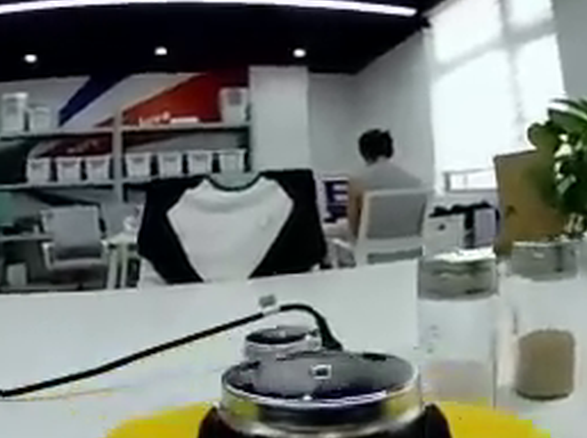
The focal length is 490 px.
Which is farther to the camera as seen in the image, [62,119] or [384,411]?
[62,119]

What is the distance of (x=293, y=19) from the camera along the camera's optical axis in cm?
460.0

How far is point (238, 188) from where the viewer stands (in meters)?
1.229

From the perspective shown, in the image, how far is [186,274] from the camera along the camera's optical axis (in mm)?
1142

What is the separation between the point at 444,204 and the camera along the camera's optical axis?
13.075ft

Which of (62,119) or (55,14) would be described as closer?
(55,14)

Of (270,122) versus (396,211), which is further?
(270,122)

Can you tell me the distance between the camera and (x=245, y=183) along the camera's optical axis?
123.2cm

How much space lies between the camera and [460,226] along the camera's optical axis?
3.168m

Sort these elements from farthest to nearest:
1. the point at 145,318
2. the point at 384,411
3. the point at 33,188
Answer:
the point at 33,188
the point at 145,318
the point at 384,411

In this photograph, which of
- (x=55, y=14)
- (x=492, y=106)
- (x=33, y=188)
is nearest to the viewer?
(x=492, y=106)

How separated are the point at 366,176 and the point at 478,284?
2.463 meters

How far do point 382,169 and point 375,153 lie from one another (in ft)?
0.388

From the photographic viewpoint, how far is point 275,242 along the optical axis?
1143 mm

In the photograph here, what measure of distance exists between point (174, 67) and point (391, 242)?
3697 mm

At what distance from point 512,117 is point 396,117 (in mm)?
1826

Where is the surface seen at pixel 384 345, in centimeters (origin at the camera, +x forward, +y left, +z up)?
(50.9, -9.9, -14.0)

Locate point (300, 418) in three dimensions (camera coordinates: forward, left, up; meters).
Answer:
(0.088, -0.001, -0.039)

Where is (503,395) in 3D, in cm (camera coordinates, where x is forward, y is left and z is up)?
(33.5, -16.4, -14.2)

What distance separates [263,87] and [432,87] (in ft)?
6.317

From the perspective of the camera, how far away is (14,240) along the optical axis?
444.4cm

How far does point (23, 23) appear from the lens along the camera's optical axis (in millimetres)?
3877

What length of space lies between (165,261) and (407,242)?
1.787 m
